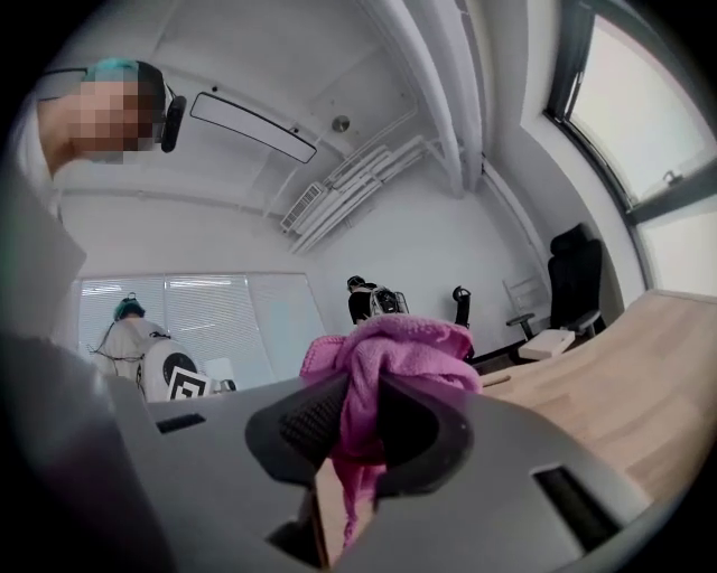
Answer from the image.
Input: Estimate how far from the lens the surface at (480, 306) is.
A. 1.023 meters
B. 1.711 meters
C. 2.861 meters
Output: B.
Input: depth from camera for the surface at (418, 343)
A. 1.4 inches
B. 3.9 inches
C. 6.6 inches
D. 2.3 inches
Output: B.
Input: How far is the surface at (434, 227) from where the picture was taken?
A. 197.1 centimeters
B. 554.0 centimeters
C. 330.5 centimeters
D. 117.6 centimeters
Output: A.
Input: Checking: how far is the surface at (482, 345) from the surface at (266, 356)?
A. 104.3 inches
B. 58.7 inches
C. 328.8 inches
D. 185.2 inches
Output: A.
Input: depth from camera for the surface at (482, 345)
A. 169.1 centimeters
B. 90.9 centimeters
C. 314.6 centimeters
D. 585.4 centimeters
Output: A.
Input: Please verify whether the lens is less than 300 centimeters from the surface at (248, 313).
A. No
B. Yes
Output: B.
